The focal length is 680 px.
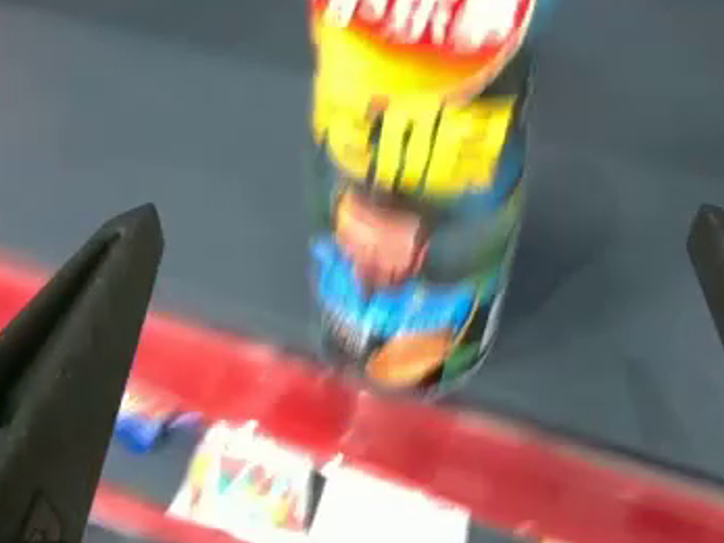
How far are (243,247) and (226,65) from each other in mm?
119

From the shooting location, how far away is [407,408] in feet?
0.771

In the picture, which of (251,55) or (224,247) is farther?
(251,55)

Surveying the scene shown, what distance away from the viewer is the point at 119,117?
0.320m

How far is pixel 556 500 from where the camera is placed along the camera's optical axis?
22.9 cm

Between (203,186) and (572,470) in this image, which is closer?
(572,470)

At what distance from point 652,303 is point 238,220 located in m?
0.166

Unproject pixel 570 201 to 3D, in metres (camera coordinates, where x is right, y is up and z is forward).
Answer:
(0.090, 0.030, 0.292)

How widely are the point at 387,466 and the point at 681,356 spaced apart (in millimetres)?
113

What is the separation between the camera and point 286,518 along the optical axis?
23.63 inches

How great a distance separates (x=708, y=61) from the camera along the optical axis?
0.351 metres

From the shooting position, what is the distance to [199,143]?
1.023ft

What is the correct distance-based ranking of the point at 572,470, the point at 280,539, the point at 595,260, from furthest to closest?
the point at 280,539 → the point at 595,260 → the point at 572,470

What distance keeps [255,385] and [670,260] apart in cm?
17.1

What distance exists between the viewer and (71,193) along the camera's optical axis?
291 mm

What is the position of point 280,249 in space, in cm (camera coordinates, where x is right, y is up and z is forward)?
(-3.2, 0.9, 27.5)

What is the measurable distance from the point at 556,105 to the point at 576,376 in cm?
14.9

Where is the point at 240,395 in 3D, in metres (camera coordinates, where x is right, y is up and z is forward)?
(-0.043, -0.045, 0.251)

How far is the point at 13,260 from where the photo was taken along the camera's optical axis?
10.60 inches

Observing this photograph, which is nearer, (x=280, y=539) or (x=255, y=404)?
(x=255, y=404)

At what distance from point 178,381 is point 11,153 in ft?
0.445

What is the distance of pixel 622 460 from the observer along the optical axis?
225 millimetres

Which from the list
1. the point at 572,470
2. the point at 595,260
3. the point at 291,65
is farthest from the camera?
the point at 291,65
